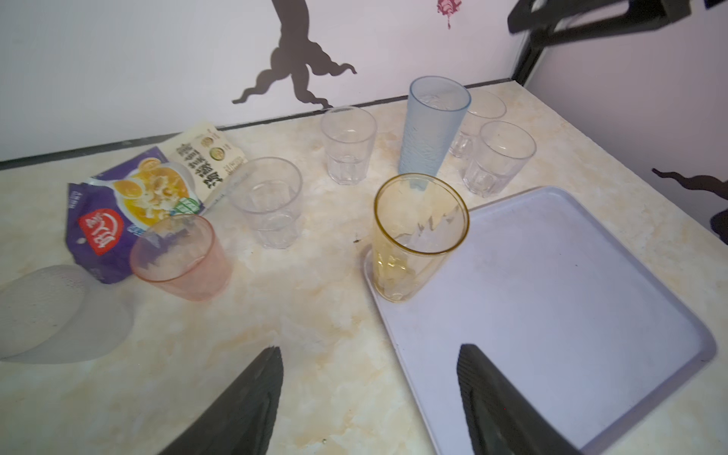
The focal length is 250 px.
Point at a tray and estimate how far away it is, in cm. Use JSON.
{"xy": [542, 291], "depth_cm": 33.8}
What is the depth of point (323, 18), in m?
0.459
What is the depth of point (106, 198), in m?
0.356
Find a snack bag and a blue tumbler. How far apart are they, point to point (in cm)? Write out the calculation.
Snack bag: at (145, 190), depth ~ 36.7 cm
Blue tumbler: at (438, 95), depth ~ 37.6 cm
Gap in the image plane ~ 44.6 cm
Depth gap = 37.6 - 36.7 = 0.9 cm
Distance = sqrt(gap in the image plane**2 + depth gap**2) = sqrt(44.6**2 + 0.9**2) = 44.6 cm
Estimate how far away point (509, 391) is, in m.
0.070
